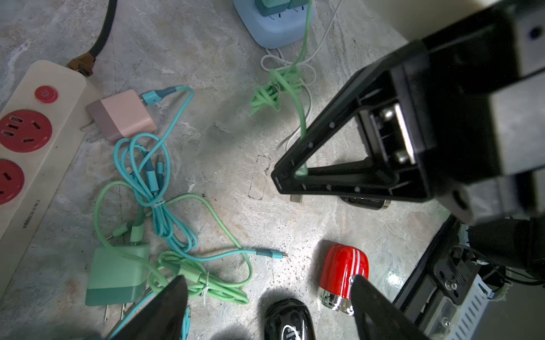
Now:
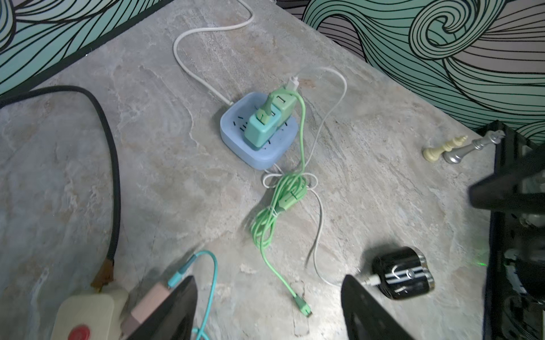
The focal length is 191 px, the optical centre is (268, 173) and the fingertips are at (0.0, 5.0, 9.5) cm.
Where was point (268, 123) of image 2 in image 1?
out of view
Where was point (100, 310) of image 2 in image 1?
[71, 82]
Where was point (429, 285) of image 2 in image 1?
[384, 203]
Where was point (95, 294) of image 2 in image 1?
[69, 69]
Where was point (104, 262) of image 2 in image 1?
[86, 54]
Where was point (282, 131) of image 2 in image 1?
[295, 12]
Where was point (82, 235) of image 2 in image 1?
[69, 29]
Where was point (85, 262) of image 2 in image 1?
[66, 52]
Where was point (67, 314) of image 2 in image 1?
[38, 73]
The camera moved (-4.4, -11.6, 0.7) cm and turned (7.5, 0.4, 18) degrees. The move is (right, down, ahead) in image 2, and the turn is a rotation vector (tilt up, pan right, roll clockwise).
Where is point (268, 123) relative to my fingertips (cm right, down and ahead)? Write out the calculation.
Match in image 1: out of view, so can't triangulate
Depth: about 22.6 cm
Right of the camera: about 0.0 cm
Down from the camera: about -5.6 cm
Offset = (right, down, depth) - fingertips = (0.0, -5.6, 22.6) - (0.0, 5.0, 9.5) = (0.0, -10.6, 13.1) cm
Between the fingers? no
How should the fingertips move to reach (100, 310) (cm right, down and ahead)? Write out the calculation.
Match in image 1: (71, 82)
Lens distortion: small, but non-square pixels can throw off triangulation
Depth: about 17.9 cm
Right of the camera: about -15.8 cm
Down from the camera: about 12.1 cm
Offset = (right, down, depth) - fingertips = (-15.8, 12.1, 17.9) - (0.0, 5.0, 9.5) = (-15.8, 7.1, 8.4) cm
Between the fingers? no
